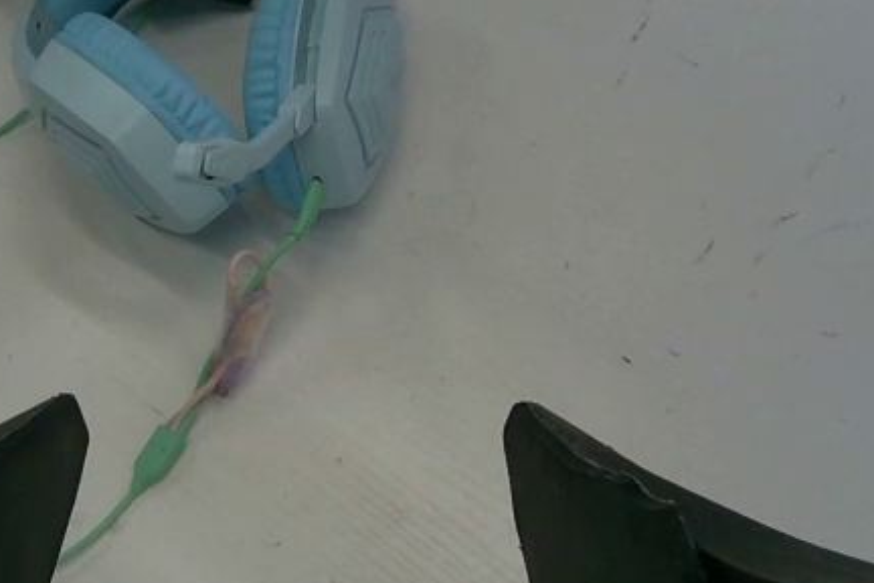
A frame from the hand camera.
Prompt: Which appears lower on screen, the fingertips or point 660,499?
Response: point 660,499

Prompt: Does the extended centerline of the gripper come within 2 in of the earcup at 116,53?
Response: no

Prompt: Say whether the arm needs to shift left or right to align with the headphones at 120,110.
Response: left

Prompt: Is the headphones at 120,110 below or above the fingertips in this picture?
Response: above

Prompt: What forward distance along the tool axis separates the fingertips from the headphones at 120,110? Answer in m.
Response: about 0.175 m

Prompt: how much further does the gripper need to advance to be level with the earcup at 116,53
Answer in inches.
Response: about 7.8 in

